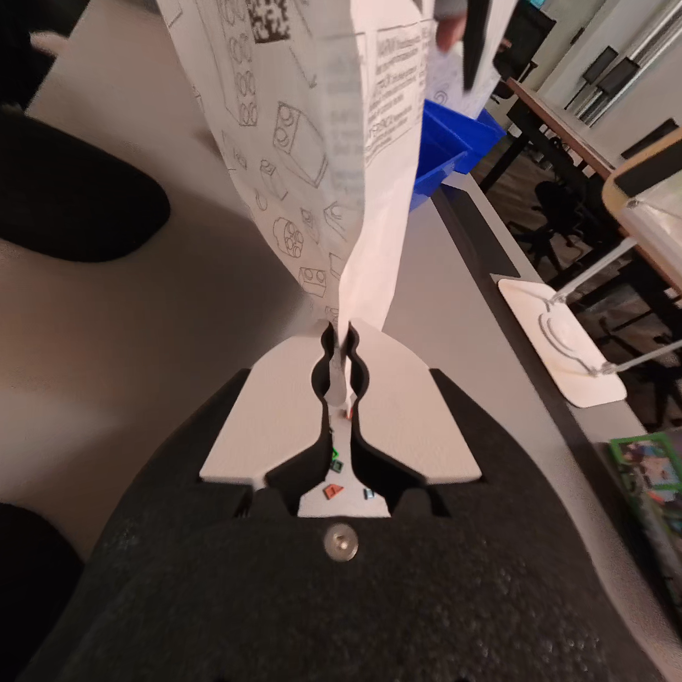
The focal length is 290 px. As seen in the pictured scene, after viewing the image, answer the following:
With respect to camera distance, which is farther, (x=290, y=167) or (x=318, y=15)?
(x=290, y=167)

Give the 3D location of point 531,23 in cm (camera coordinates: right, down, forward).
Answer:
(197.4, -328.3, 296.3)

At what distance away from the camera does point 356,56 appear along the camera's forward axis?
0.07 meters

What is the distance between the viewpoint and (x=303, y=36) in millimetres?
73

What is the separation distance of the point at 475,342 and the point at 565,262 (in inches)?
112.69

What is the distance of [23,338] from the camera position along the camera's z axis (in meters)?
0.20

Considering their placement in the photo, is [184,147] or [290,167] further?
[184,147]

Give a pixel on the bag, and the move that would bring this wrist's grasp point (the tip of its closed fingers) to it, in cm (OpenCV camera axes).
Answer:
(321, 155), offset (-0.6, -5.0, -5.4)

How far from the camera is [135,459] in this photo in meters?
0.18

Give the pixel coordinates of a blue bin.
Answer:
(455, 147)

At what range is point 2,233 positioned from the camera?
8.56 inches

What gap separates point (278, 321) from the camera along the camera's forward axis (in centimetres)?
28.0

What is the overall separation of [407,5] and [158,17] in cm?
71.2

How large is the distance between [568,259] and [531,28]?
8.452 feet

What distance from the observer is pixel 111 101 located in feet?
1.14

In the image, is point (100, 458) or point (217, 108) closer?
point (217, 108)

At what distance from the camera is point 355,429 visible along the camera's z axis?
0.07 metres

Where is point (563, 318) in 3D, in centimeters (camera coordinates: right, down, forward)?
(38.4, -4.0, 49.3)

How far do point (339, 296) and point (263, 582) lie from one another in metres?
0.09
